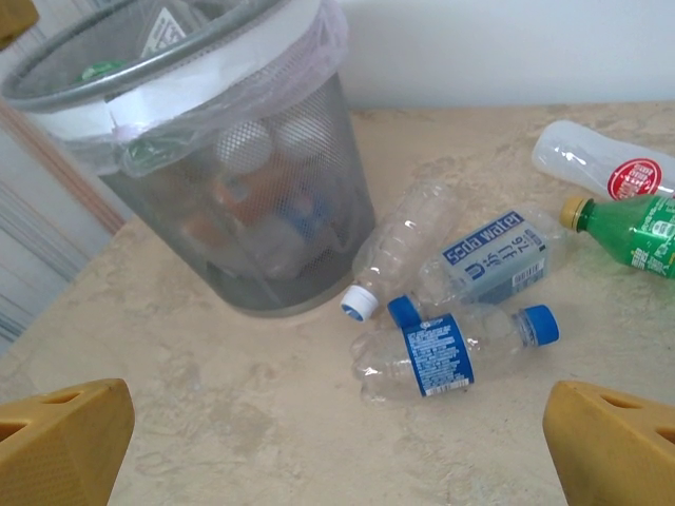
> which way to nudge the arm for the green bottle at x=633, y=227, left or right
The lateral correction needed for the green bottle at x=633, y=227 is to the right.
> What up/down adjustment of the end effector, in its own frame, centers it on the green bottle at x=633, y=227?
In the gripper's own frame, the vertical correction needed to align with the green bottle at x=633, y=227 is 0.058 meters down.
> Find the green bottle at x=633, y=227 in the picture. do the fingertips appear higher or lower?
In the picture, the fingertips appear lower than the green bottle at x=633, y=227.
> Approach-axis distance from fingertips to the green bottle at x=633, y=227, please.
The approach-axis offset between the TCP and the green bottle at x=633, y=227 is 0.234 meters.
